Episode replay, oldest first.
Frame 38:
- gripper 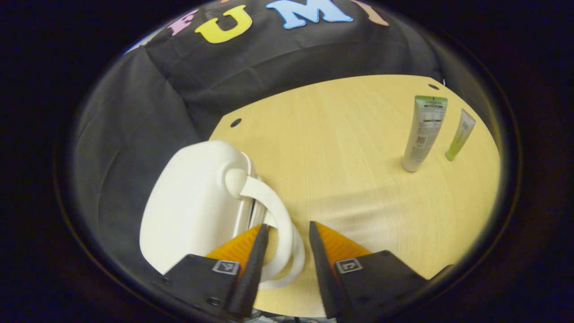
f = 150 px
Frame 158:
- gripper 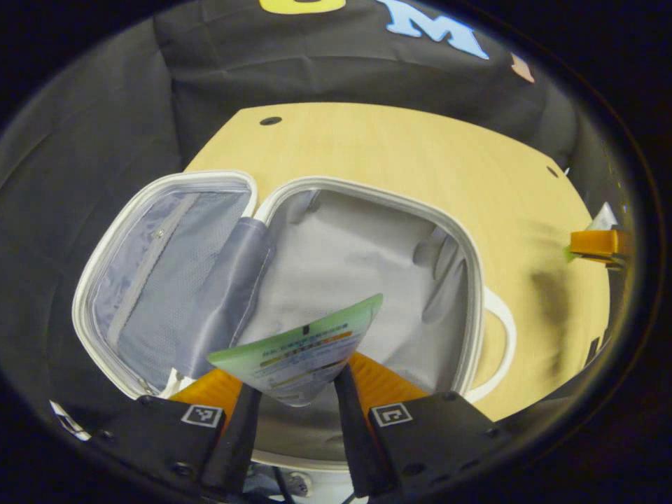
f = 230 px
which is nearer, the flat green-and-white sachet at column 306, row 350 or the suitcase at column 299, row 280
flat green-and-white sachet
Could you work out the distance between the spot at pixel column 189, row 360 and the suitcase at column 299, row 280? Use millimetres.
142
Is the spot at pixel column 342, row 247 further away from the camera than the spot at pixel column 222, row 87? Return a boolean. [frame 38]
false
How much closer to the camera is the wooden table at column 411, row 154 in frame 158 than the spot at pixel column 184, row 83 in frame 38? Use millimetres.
340
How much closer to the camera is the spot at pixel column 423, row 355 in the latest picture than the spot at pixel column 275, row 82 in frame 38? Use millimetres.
559
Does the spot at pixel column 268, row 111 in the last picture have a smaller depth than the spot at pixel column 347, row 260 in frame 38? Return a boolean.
false
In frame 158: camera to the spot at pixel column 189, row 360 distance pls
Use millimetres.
128
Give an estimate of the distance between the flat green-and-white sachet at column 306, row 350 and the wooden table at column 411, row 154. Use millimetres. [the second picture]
433
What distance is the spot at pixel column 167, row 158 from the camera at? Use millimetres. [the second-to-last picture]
719
